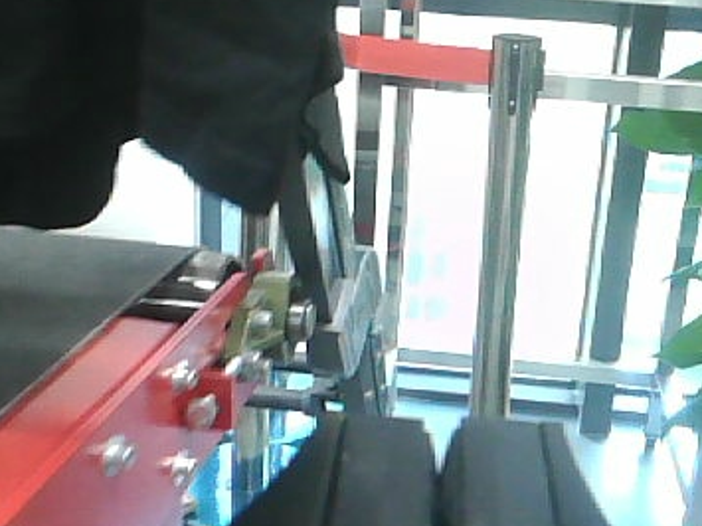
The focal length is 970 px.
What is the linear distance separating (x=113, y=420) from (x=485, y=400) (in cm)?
104.4

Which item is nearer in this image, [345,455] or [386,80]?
[345,455]

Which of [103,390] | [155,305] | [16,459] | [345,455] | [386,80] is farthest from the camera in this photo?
[386,80]

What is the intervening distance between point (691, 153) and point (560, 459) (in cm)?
147.8

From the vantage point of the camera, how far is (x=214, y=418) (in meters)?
0.539

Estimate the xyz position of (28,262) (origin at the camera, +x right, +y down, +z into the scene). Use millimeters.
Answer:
(-190, -1, 596)

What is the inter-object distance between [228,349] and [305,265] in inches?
4.94

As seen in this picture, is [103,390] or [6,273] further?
[6,273]

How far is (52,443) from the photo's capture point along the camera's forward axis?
40.0cm

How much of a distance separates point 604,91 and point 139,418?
3.385ft

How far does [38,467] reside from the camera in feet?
1.253

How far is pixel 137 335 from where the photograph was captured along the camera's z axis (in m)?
0.512

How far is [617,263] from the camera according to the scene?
77.42 inches

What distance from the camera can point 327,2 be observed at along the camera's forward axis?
0.443 m

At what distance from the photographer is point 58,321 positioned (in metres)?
0.514

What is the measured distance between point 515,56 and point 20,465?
0.998 metres

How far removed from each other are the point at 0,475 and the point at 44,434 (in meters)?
0.035

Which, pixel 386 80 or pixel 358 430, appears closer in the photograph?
pixel 358 430

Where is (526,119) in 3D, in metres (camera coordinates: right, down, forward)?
(0.235, -0.192, 1.291)

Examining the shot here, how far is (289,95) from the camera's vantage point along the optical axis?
0.458 m

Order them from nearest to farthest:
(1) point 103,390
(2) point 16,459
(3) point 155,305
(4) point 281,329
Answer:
(2) point 16,459
(1) point 103,390
(3) point 155,305
(4) point 281,329

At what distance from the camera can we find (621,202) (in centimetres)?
192.5

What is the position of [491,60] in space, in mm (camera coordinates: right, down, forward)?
(185, -267, 1276)
